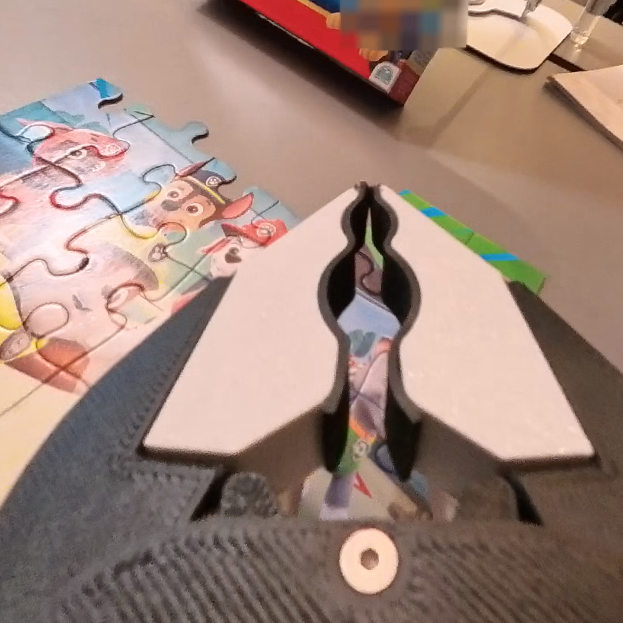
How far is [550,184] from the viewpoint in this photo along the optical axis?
28.0 cm

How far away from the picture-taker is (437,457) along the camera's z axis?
0.242 ft

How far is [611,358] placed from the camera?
0.22 metres

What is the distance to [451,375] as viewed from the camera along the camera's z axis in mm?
75

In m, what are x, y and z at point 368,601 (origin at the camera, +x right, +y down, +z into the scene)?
(0.007, 0.028, 0.052)

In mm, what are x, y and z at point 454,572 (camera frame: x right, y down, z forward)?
(15, 26, 53)

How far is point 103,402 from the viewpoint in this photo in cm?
7.9

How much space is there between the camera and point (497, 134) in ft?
0.99

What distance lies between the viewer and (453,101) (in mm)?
314

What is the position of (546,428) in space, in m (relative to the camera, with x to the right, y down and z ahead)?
(0.034, 0.016, 0.067)

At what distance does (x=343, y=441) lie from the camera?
0.08m

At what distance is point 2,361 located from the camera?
185 millimetres
